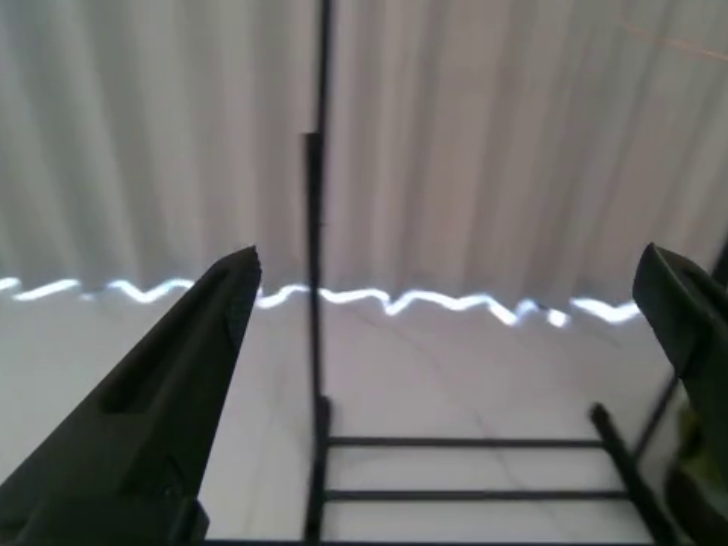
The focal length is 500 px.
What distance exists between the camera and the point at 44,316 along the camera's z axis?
151.5 cm

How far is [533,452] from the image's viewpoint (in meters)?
1.139

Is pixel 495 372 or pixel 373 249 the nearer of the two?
pixel 495 372

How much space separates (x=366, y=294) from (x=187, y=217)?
615 millimetres

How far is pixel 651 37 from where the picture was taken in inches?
48.09

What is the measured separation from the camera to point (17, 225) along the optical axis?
1.520 m

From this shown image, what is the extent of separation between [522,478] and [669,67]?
115.0 centimetres

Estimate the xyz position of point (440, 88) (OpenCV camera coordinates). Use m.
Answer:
(0.215, -0.506, 1.329)

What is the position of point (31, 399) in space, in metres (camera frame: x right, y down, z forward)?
(-0.793, 0.304, 1.237)

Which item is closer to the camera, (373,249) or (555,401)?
(555,401)

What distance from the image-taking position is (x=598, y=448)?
1150 mm

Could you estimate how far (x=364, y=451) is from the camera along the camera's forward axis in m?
1.135

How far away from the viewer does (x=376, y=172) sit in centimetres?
146.7

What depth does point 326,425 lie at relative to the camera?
118.2cm

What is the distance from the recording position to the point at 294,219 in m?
1.549

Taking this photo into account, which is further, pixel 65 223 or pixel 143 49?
pixel 65 223

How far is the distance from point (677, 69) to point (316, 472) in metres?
1.389

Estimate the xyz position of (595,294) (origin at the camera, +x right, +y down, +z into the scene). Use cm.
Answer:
(82.5, 7.9, 166.4)

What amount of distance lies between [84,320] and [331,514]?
3.200 ft

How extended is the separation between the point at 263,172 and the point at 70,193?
0.552 m

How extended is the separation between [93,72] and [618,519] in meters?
1.642
